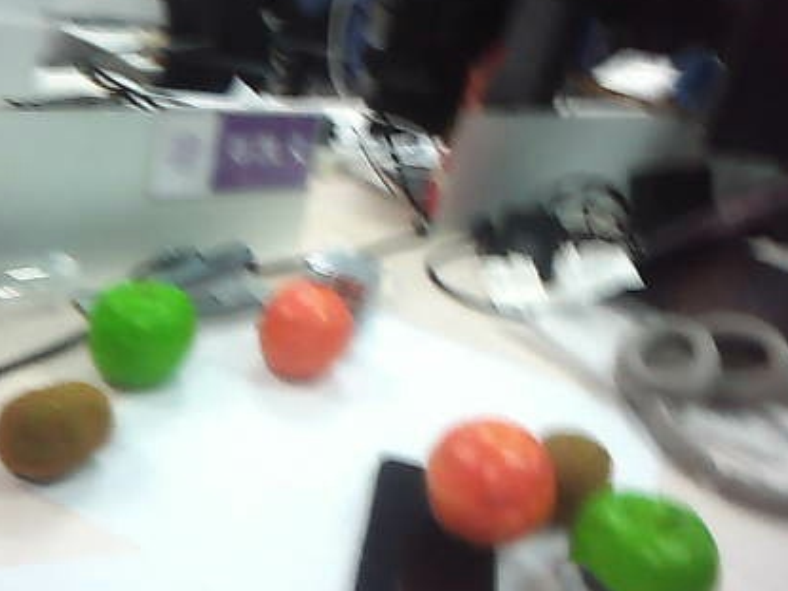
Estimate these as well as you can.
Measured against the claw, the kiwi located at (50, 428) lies left.
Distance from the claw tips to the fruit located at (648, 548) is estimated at 43 cm.
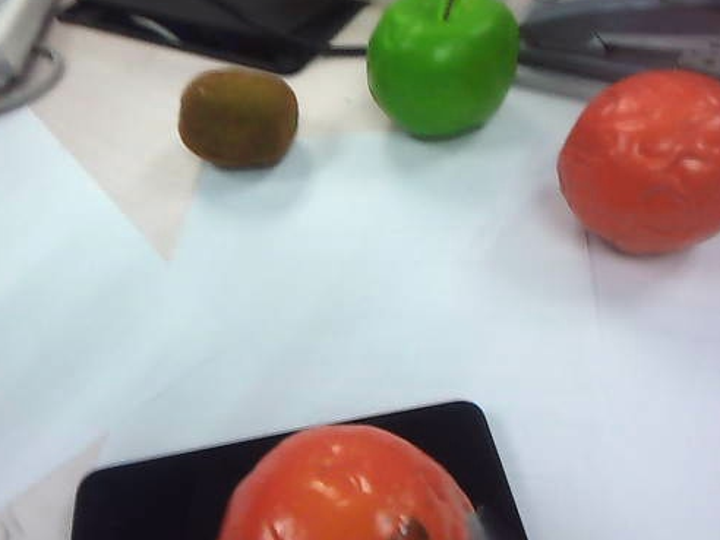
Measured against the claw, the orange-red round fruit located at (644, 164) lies right.
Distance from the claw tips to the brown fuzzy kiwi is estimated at 30 cm.
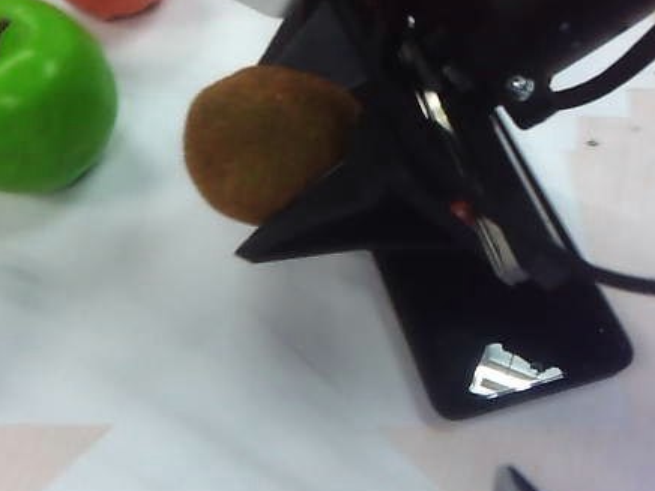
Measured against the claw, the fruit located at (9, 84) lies left.
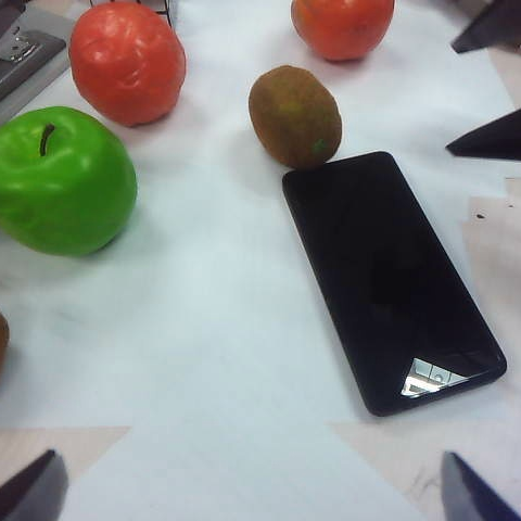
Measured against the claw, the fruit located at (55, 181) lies left.
